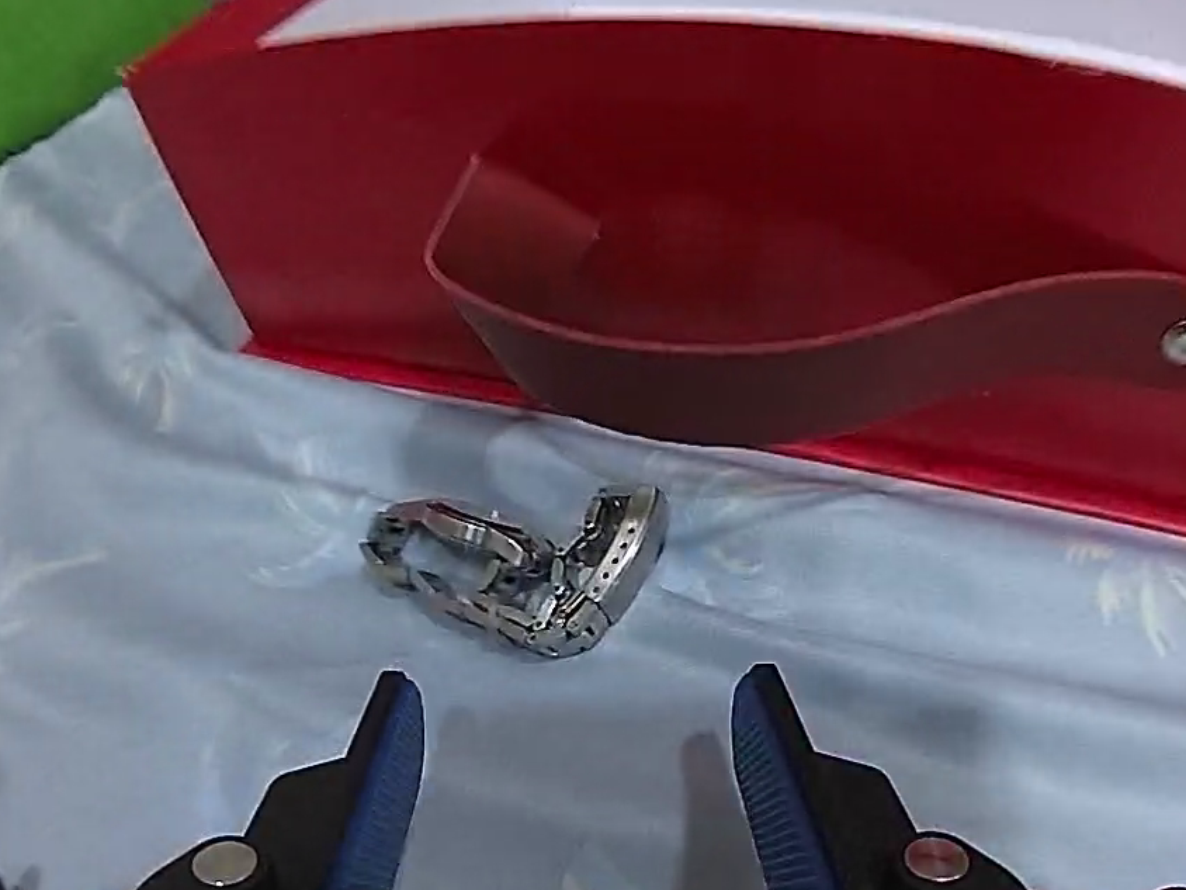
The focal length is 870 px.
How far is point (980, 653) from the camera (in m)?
0.139
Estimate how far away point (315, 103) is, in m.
0.157
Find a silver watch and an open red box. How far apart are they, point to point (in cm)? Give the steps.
Silver watch: pixel (522, 570), depth ≈ 15.7 cm
Open red box: pixel (853, 196), depth ≈ 13.0 cm
Offset in the image plane ≈ 8.2 cm
Depth offset = 15.7 - 13.0 = 2.7 cm
Distance = sqrt(offset in the image plane^2 + depth offset^2) = sqrt(8.2^2 + 2.7^2) = 8.6 cm
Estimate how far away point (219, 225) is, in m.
0.199
